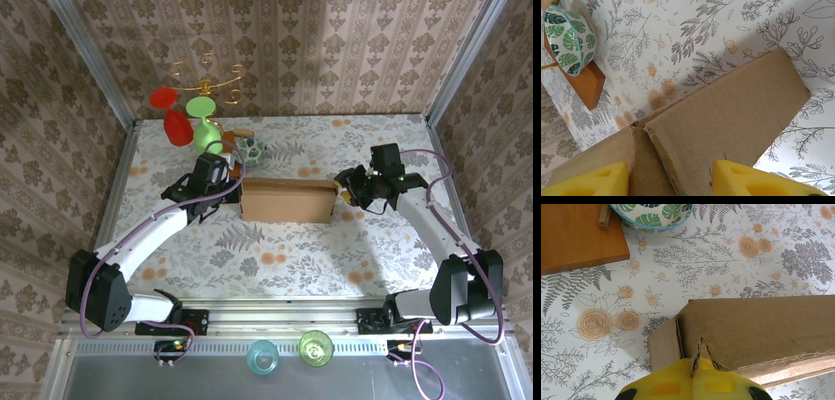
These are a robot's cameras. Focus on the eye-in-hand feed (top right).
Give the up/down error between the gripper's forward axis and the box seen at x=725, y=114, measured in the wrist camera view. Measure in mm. Roughly 2 millimeters up.
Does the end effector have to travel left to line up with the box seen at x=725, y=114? No.
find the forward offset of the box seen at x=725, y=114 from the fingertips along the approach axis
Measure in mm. Around 40 millimeters to go.
